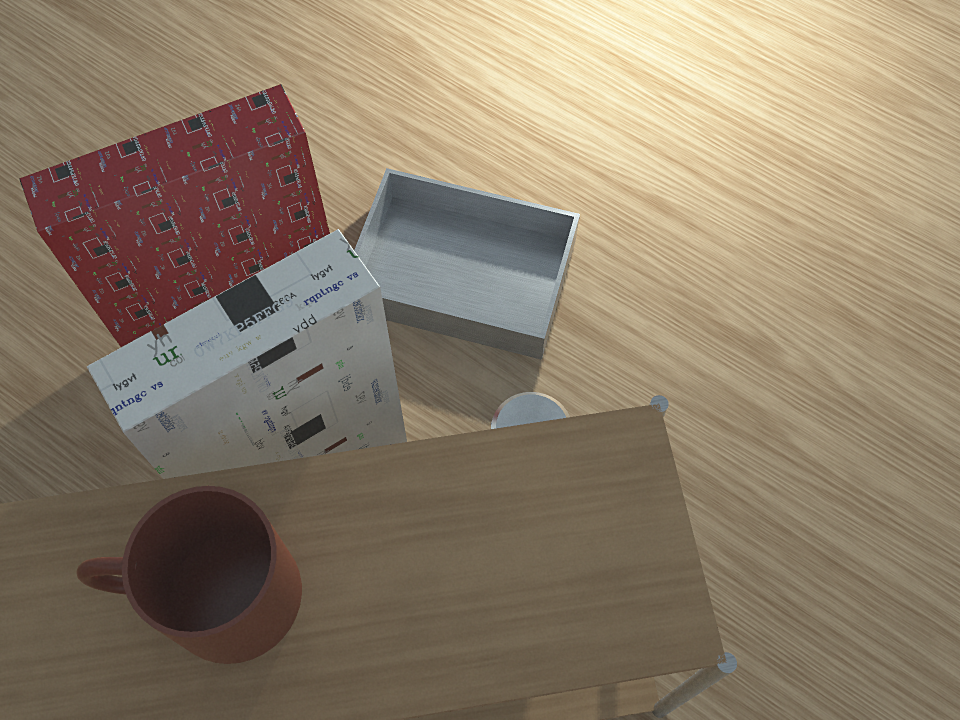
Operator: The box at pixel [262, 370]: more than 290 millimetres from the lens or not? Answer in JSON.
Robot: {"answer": true}
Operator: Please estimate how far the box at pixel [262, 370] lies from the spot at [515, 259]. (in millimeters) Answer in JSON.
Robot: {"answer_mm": 412}
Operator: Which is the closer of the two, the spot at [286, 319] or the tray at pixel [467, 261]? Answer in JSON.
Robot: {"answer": "spot at [286, 319]"}
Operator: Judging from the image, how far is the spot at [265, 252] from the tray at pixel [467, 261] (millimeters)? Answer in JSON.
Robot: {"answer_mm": 227}
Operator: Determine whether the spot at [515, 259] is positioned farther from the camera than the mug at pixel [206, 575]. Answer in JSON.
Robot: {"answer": true}
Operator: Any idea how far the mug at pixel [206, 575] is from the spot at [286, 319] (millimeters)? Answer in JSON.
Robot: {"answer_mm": 167}
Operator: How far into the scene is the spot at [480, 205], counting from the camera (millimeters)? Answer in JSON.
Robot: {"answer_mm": 1013}
